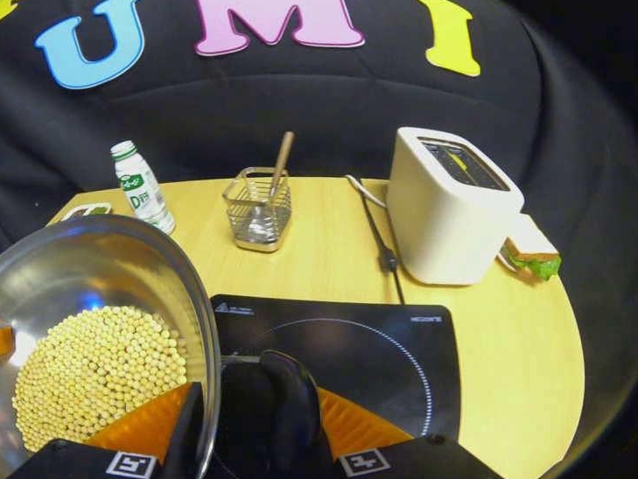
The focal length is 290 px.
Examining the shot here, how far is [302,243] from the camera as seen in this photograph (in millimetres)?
450

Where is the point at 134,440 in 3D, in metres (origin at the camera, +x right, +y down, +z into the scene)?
(-0.057, 0.078, 0.056)

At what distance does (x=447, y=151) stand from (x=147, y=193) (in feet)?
1.577

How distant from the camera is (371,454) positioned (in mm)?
62

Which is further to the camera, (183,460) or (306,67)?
(306,67)

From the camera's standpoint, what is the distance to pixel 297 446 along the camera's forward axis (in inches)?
2.92

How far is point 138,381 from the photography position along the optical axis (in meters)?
0.144

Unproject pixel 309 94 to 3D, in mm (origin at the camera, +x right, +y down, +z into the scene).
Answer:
(1, -398, 603)

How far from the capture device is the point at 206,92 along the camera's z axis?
565 mm

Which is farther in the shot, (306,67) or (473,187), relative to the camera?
(306,67)

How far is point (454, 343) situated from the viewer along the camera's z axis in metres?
0.256

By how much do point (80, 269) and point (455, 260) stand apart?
1.347 ft

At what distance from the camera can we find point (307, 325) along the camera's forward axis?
26.9cm

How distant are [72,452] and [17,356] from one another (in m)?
0.228

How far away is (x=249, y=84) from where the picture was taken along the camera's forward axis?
568mm

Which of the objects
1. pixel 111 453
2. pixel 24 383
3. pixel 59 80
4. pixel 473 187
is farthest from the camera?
pixel 59 80

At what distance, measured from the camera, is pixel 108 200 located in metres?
0.586

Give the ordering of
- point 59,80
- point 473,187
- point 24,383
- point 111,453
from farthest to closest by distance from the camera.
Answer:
point 59,80 > point 473,187 > point 24,383 > point 111,453

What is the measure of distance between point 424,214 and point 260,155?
519 millimetres

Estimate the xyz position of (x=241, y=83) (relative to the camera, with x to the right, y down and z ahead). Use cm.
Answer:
(-15.3, -42.9, 56.4)

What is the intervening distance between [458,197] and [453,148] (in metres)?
0.177

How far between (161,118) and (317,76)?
41.1 centimetres
